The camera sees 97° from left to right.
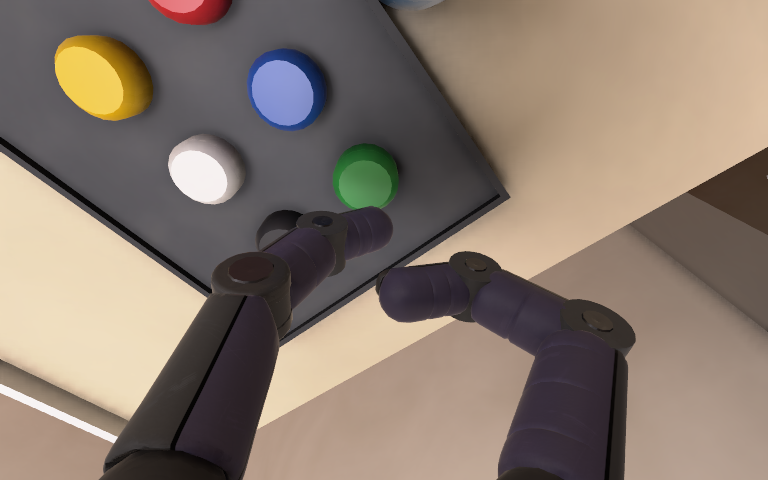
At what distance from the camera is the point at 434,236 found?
20.6 cm

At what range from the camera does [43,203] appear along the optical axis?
8.03 inches

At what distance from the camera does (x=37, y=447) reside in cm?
151.6

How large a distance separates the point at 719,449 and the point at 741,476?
0.138ft

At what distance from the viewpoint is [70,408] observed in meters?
0.290

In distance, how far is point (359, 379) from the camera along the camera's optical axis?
4.378 ft

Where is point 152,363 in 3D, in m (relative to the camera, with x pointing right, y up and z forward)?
(-0.187, -0.100, 0.277)

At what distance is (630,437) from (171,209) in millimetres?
877

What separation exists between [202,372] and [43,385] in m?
0.349

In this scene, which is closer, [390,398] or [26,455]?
[390,398]

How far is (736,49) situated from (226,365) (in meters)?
0.250

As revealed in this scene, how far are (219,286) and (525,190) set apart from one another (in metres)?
0.176

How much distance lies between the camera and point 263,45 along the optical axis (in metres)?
0.154

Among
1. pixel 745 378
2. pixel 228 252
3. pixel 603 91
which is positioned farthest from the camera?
pixel 745 378

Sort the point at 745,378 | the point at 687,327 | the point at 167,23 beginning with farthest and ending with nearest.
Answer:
the point at 687,327 → the point at 745,378 → the point at 167,23

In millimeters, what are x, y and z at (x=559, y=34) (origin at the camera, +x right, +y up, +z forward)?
(82, 96, 161)

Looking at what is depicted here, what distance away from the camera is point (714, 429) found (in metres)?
0.611

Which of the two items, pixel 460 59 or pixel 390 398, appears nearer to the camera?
pixel 460 59

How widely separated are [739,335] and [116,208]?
1001mm

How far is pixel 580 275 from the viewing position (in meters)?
1.008

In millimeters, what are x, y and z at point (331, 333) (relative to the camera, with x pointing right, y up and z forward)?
(-40, -71, 262)

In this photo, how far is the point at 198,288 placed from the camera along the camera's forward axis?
0.220m
